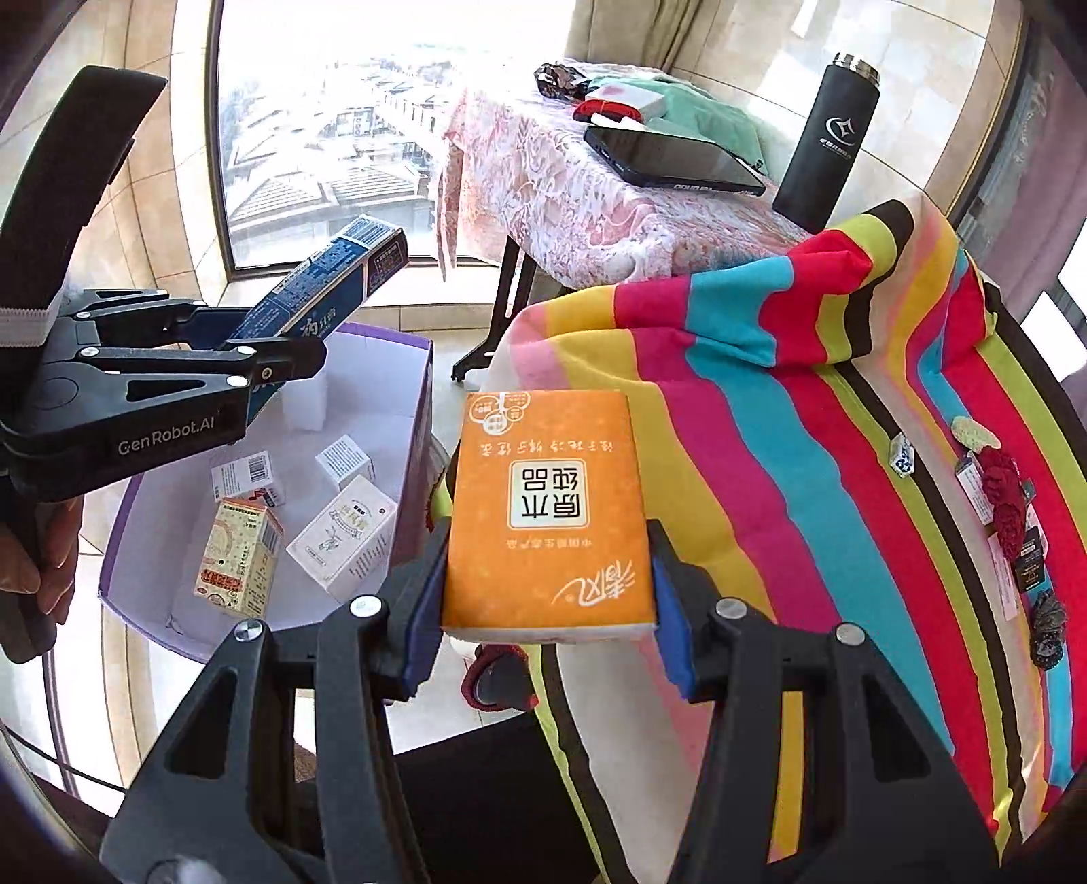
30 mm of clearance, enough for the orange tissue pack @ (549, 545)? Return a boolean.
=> False
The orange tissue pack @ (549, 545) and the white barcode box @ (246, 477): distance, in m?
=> 0.349
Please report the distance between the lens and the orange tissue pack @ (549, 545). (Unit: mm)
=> 99
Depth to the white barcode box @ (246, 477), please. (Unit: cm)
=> 30.9
